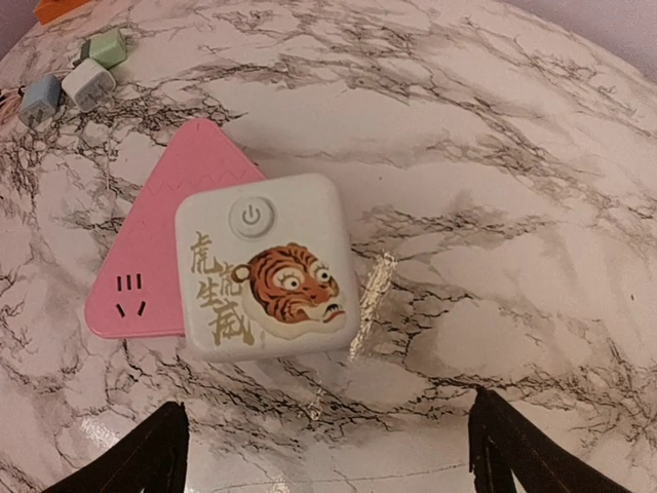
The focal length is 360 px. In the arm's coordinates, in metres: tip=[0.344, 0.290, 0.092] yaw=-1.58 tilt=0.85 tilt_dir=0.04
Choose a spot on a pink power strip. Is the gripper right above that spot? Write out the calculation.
Pink power strip: pixel (133, 302)
Going straight down, the gripper lands at: (332, 406)
Offset right in the picture: about -0.099 m
Offset up in the picture: about 0.048 m
Picture right, in the arm's axes = (cos(yaw), sin(yaw)) = (cos(-1.58), sin(-1.58)) = (-0.009, -1.000)
Picture up, in the arm's axes = (-sin(yaw), cos(yaw)) = (1.000, -0.009)
Move = offset right * picture right + offset up * picture up = -0.099 * (-0.009, -1.000) + 0.048 * (1.000, -0.009) = (0.049, 0.099) m
New position = tip + move = (0.344, 0.290) + (0.049, 0.099) = (0.393, 0.389) m
Distance to move = sqrt(0.049^2 + 0.099^2) = 0.110 m
Lined up (within 0.02 m)? 0.110 >= 0.02, so no
